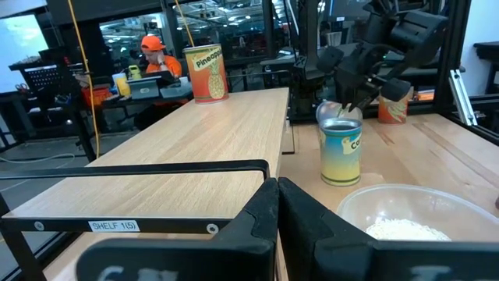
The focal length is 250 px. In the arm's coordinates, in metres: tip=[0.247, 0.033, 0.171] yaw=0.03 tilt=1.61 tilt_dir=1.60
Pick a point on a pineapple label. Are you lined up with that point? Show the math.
Pineapple label: pixel (207, 74)
Going straight down, the gripper lands at: (280, 249)
Gap right in the picture ≈ -0.087 m
Gap up in the picture ≈ 0.365 m
Picture right, in the arm's axes = (cos(yaw), sin(yaw)) = (cos(0.03), sin(0.03)) = (1.000, 0.030)
Picture up, in the arm's axes = (-sin(yaw), cos(yaw)) = (-0.030, 1.000)
Move = gap right * picture right + gap up * picture up = -0.087 * (1.000, 0.030) + 0.365 * (-0.030, 1.000) = (-0.098, 0.362) m
Goal = tip + move = (0.247, 0.033) + (-0.098, 0.362) = (0.149, 0.395) m
Length of the move = sqrt((-0.098)^2 + 0.362^2) = 0.375 m
Lined up (within 0.02 m)? 0.375 >= 0.02, so no
